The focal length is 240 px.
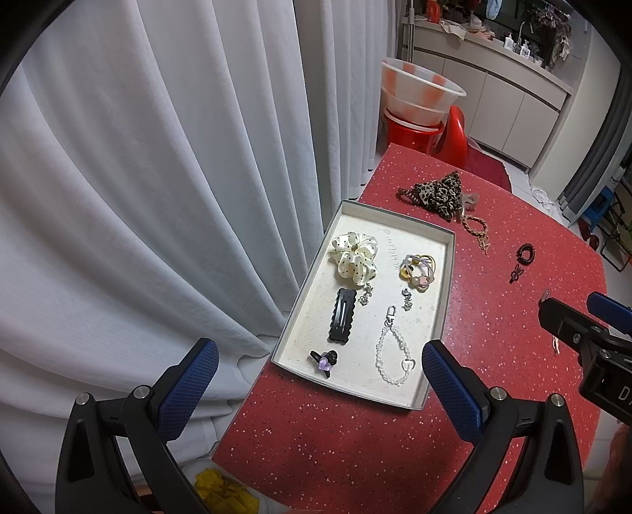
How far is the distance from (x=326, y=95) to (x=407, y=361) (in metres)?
0.61

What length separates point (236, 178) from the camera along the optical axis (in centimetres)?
36.0

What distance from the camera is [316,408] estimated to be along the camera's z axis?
0.978 feet

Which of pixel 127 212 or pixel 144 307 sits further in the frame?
pixel 144 307

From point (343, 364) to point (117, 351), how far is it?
0.35 metres

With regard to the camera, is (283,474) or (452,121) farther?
(452,121)

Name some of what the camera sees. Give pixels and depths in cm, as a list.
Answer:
- heart (409, 364): 31.1 cm
- small purple clip (325, 359): 30.5 cm
- shallow white tray (439, 316): 33.3 cm
- black snap clip (342, 316): 35.0 cm
- cream dotted scrunchie (354, 257): 33.0 cm

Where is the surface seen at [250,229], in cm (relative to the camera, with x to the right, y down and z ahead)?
(-13.4, -8.0, 46.8)

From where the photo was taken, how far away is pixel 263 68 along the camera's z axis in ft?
0.88

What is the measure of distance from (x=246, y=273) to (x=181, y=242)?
16.7 centimetres

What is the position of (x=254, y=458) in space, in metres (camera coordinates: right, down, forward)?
(-0.091, 0.271, 0.264)

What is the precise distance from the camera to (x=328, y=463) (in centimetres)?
25.7

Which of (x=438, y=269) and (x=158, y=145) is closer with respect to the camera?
(x=158, y=145)

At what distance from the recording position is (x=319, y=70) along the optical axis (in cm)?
44.3

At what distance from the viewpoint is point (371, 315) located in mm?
351

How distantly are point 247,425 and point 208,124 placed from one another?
424 millimetres

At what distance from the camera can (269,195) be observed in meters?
0.49

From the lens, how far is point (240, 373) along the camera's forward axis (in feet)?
2.65
